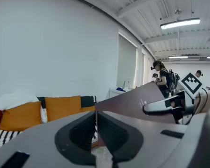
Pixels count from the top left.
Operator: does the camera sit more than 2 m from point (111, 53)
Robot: no
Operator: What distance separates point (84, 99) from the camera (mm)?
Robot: 1220 mm
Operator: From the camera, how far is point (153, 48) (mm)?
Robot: 3532 mm
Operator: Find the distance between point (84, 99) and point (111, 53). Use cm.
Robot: 122.6 cm
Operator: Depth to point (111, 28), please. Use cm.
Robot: 163.6 cm
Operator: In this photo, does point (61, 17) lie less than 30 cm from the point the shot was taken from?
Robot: no
